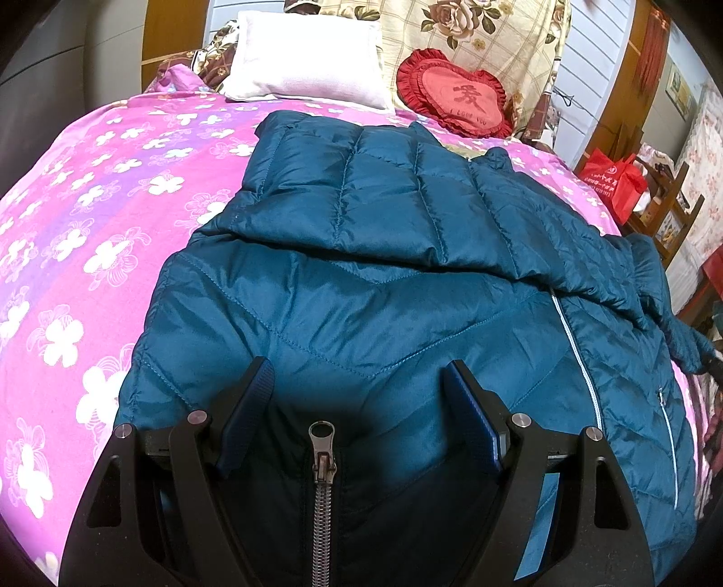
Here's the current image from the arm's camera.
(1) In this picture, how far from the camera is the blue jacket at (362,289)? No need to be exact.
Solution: 145 millimetres
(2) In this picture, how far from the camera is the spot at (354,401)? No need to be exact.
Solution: 108 millimetres
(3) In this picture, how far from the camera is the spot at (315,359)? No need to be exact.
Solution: 116 millimetres
